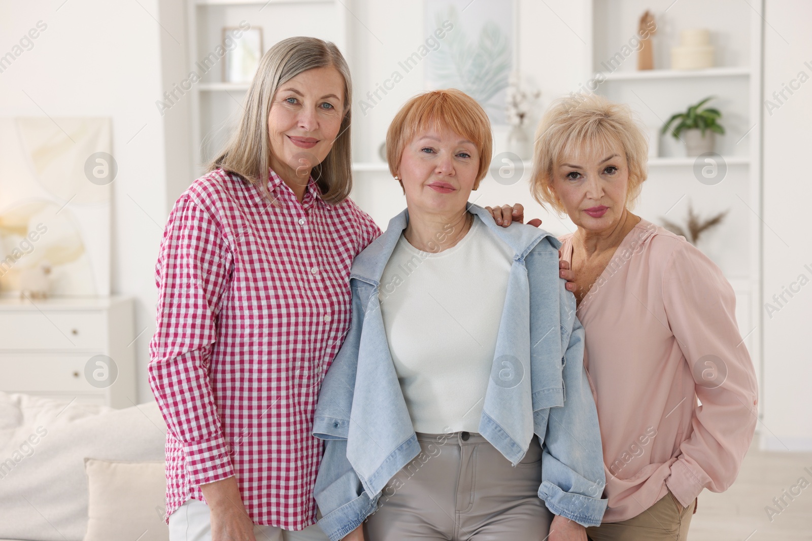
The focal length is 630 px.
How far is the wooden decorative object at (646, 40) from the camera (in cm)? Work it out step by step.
Endpoints: (648, 10), (646, 69)
True size ≈ 36.5 cm
Apparent size = √((648 − 646)² + (69 − 10)²) = 59 px
Distance from the camera = focal length × true size ÷ apparent size = 630 × 36.5 ÷ 59 = 389.7 cm
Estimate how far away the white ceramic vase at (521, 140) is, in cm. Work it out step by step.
Endpoints: (521, 125), (521, 159)
True size ≈ 21.0 cm
Apparent size = 159 − 125 = 34 px
Distance from the camera = focal length × true size ÷ apparent size = 630 × 21.0 ÷ 34 = 389.1 cm
